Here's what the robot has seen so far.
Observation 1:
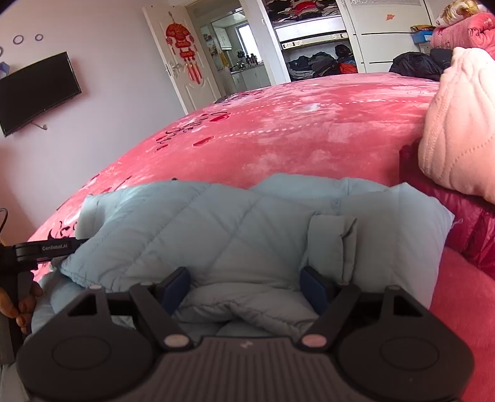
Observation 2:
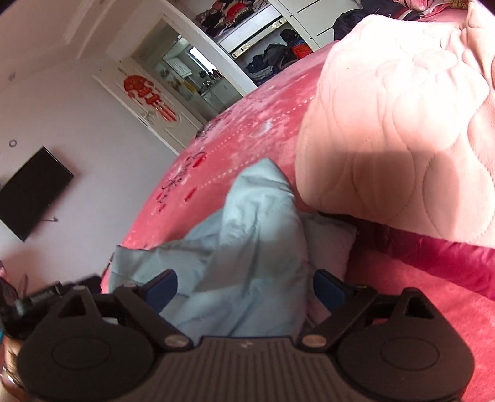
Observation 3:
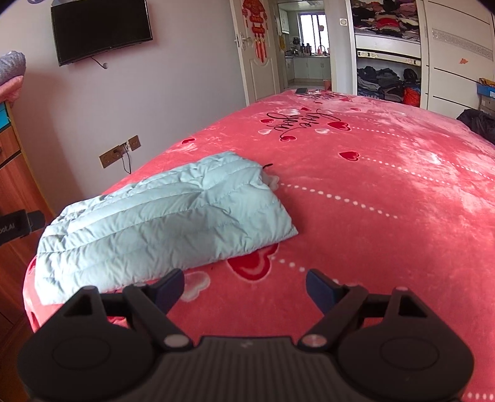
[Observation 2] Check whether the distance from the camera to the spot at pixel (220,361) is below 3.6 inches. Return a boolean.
true
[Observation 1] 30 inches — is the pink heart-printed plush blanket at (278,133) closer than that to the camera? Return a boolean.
true
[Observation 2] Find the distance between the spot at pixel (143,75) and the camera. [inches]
103.2 inches
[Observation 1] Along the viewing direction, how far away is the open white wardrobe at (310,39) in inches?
70.0 inches
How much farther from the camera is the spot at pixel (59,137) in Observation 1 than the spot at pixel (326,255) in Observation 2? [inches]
41.7 inches
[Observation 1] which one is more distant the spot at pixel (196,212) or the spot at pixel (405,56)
the spot at pixel (405,56)
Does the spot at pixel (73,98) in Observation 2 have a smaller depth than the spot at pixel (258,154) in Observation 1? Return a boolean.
false
